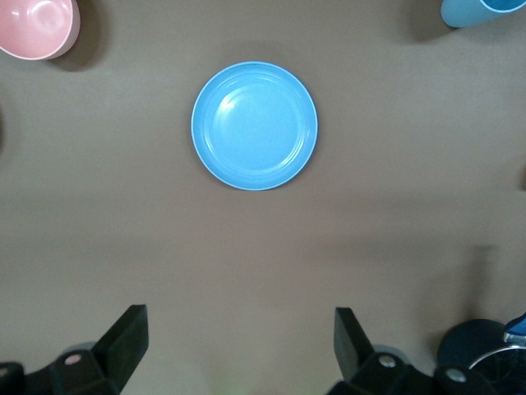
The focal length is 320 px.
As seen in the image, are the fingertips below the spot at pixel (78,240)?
yes
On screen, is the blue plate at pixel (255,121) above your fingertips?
yes
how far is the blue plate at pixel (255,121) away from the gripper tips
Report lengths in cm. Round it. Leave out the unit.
39
